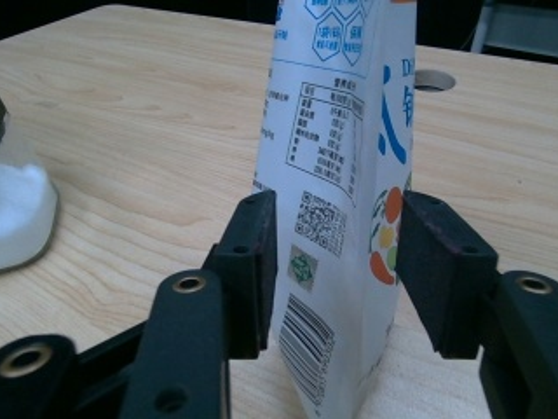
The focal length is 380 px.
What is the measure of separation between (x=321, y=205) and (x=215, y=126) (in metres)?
0.24

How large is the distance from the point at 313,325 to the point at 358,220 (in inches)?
1.29

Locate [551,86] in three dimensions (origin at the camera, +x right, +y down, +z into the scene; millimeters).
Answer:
(250, -113, 326)

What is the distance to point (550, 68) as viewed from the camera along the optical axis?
1.153ft

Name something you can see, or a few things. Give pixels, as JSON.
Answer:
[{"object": "standing pouch", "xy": [335, 131]}]

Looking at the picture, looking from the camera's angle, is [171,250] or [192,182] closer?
[171,250]

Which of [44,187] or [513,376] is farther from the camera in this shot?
[44,187]

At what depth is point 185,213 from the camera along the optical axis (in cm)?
24.6

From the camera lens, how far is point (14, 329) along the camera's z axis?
195 mm

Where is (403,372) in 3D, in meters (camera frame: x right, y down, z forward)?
(0.054, 0.070, 0.159)

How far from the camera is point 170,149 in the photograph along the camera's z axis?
30.3cm

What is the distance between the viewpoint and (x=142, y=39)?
1.632 feet

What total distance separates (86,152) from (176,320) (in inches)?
11.36

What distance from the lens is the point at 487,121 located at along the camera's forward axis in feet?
0.96

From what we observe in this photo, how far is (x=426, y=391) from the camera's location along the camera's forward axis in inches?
5.97

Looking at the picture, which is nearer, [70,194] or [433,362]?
[433,362]

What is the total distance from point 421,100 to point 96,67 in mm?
355

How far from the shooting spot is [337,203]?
0.371 feet
